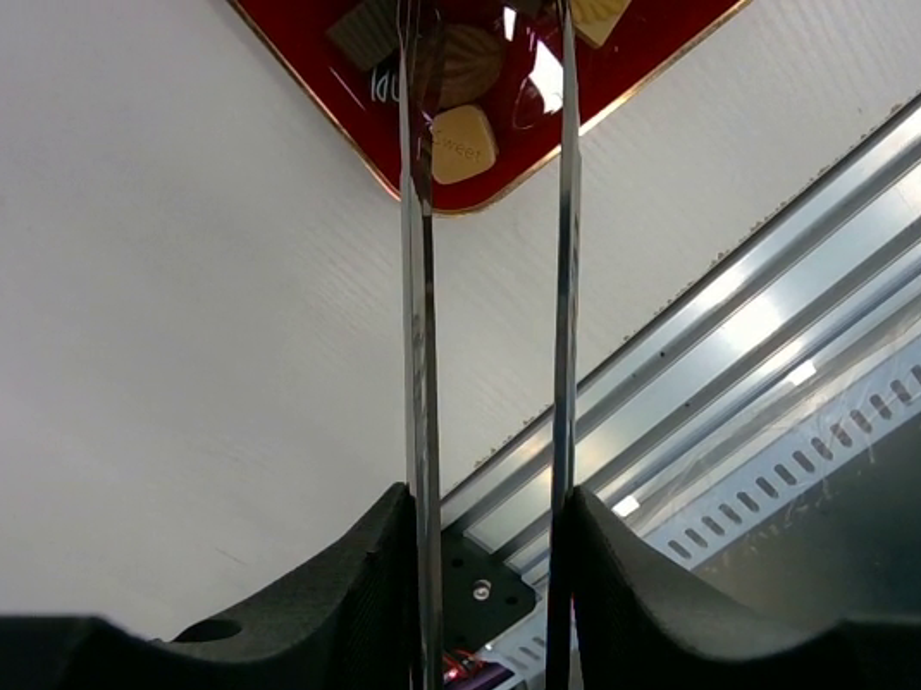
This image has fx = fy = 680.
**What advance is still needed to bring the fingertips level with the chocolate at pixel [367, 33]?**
15.1 cm forward.

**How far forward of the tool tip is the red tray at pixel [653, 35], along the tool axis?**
16.0 cm.

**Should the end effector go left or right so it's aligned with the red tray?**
Right!

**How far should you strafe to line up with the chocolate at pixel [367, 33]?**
Looks like 3.9 cm left.

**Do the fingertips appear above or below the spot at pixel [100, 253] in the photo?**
In the photo, the fingertips are below the spot at pixel [100, 253].

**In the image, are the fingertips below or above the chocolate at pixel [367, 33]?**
In the image, the fingertips are below the chocolate at pixel [367, 33].

